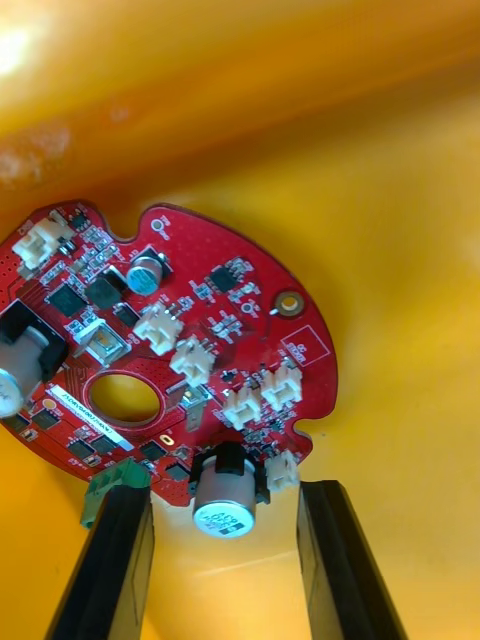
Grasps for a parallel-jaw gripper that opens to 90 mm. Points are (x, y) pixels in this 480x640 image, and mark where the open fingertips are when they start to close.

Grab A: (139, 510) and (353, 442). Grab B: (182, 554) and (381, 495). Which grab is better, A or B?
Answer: A

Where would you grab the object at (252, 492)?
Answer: [[208, 390], [252, 542]]

